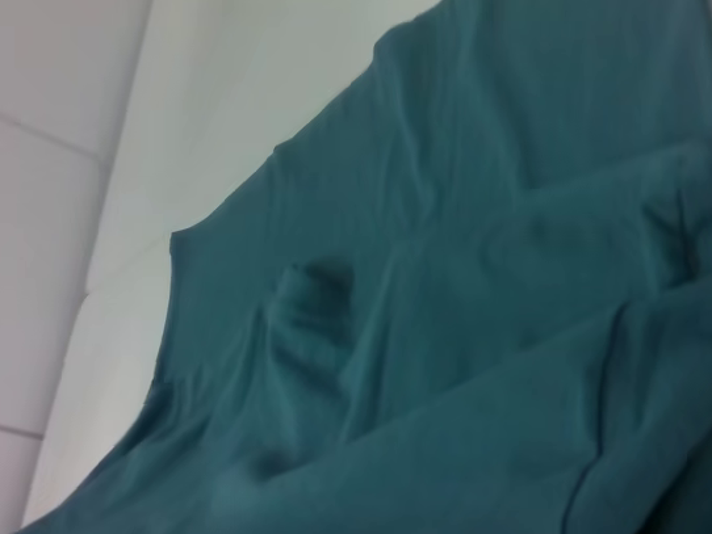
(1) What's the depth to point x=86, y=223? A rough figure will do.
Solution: 106 centimetres from the camera.
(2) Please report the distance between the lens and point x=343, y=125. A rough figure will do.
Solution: Looks like 54 centimetres.
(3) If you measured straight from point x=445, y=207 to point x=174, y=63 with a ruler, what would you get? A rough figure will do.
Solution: roughly 69 centimetres
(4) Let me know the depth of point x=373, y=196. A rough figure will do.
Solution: It's roughly 47 centimetres from the lens.
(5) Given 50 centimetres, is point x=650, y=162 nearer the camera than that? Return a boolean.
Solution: true
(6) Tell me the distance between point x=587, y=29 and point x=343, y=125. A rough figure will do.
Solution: Estimated: 21 centimetres.
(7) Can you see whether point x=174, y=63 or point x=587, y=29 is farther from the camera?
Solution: Point x=174, y=63, it's more distant.
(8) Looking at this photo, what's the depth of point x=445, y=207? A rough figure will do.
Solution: Maybe 41 centimetres.
